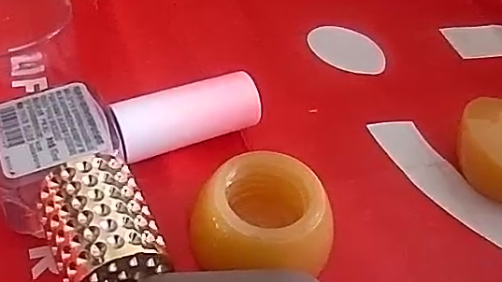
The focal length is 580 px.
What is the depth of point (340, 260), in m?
0.149
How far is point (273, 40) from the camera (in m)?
0.209
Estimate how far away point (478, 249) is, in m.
0.155
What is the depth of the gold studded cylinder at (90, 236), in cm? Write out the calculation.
Physical size: about 2.4 cm
Edge pixels: (52, 255), (149, 209)
Apparent size = sqrt((149 - 52)^2 + (255 - 209)^2) = 107 px
Depth = focal length * physical size / apparent size = 580 * 2.4 / 107 = 13.0 cm
